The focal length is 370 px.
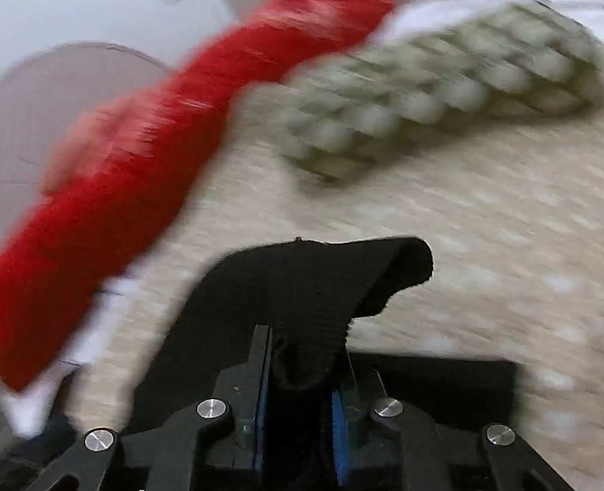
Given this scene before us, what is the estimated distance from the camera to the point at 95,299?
528mm

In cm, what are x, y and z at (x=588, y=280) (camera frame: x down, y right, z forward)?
(2.3, 18.4, 18.2)

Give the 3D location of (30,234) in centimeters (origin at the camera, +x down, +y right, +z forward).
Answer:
(-1.6, -40.2, 43.6)

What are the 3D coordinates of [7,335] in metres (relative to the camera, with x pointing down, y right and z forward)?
(0.131, -0.422, 0.391)

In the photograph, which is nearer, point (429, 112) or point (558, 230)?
point (558, 230)

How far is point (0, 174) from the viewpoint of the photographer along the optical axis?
1041 millimetres

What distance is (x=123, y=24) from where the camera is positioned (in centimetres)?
151.2

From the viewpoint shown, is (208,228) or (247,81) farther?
(247,81)

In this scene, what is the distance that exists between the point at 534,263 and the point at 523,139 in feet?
0.528

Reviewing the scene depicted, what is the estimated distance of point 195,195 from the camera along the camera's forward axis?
23.37 inches

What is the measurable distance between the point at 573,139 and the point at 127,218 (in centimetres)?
58.9

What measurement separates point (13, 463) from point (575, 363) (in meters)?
0.311

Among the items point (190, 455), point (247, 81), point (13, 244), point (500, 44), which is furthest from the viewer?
point (247, 81)

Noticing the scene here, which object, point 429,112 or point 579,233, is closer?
point 579,233

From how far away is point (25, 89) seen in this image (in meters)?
1.111

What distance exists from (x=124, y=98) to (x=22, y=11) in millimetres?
935

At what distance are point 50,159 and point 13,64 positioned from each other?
69.5 cm

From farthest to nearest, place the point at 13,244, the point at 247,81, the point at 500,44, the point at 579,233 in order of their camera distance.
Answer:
the point at 247,81
the point at 13,244
the point at 500,44
the point at 579,233

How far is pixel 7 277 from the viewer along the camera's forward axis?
40.4cm

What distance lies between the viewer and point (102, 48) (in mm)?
1389

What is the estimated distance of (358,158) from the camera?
15.35 inches

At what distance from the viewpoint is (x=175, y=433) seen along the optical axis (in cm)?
7.0

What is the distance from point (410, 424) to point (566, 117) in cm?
37.8
